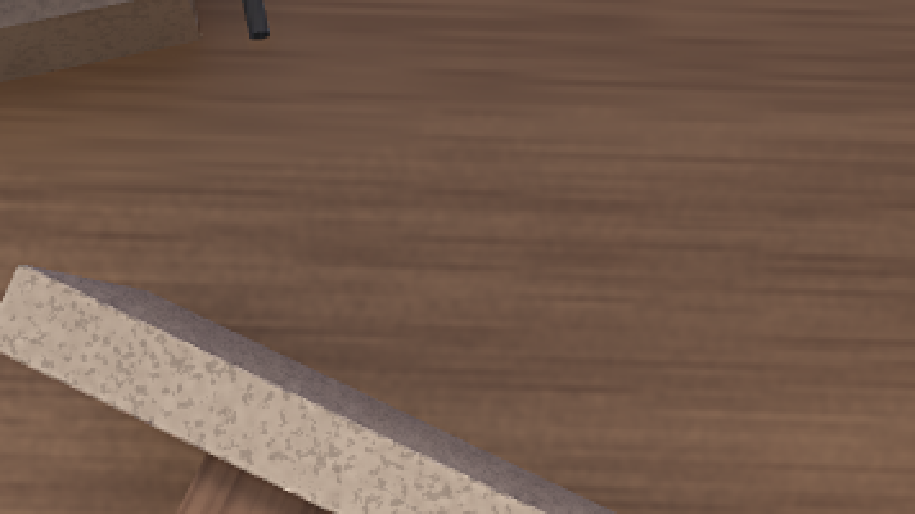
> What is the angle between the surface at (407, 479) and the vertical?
~79°.
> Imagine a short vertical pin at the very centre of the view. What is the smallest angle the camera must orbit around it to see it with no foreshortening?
~76°.
